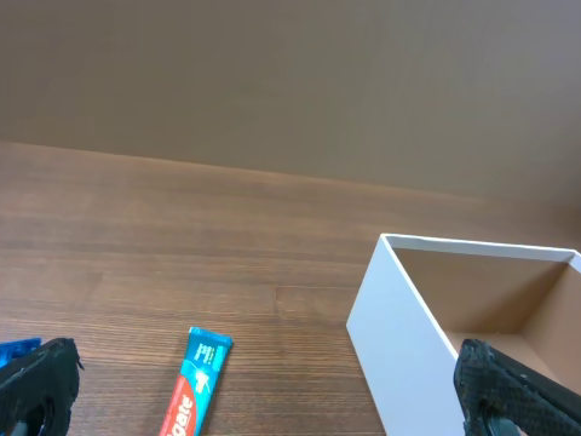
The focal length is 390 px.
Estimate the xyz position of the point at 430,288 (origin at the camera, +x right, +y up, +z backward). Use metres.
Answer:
(0.120, -0.061, -0.346)

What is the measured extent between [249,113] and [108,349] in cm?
38.9

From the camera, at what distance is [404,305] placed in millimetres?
263

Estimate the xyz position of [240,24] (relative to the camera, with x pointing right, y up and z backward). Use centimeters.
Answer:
(-6.6, 25.1, -50.7)

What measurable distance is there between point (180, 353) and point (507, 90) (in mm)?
595

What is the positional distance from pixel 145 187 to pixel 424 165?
43.9cm

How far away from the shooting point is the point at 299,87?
56.3 cm

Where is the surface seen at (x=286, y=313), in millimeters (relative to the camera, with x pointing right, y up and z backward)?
(-4, -87, -361)

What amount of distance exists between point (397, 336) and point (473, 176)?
1.650 ft

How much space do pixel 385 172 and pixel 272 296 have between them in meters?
0.36

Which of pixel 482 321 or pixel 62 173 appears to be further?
pixel 62 173

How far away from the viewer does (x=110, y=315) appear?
31.5 centimetres

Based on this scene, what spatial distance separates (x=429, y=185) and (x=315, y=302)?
392 mm

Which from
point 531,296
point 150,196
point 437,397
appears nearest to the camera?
point 437,397

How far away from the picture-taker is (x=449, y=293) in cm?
35.4

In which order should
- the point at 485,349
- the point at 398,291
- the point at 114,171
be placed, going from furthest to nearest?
the point at 114,171
the point at 398,291
the point at 485,349

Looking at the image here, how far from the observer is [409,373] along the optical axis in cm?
24.8

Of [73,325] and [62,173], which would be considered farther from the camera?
[62,173]

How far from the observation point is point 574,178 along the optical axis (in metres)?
0.71

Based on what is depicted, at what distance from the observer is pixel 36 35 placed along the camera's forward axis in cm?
48.1

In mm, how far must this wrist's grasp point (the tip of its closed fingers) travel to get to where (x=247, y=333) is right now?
245

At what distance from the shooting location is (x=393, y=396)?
26.4cm

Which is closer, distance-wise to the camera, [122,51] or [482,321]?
[482,321]

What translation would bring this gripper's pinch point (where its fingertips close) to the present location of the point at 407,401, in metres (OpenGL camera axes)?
(0.079, -0.080, -0.152)

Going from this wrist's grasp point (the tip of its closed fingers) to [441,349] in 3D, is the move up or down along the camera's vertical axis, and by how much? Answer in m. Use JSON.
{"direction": "down", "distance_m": 0.038}

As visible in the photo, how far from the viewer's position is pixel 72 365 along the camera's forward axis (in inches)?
3.56

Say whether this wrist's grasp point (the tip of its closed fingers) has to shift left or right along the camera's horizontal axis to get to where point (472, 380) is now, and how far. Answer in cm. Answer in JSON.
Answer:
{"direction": "right", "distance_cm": 4.7}
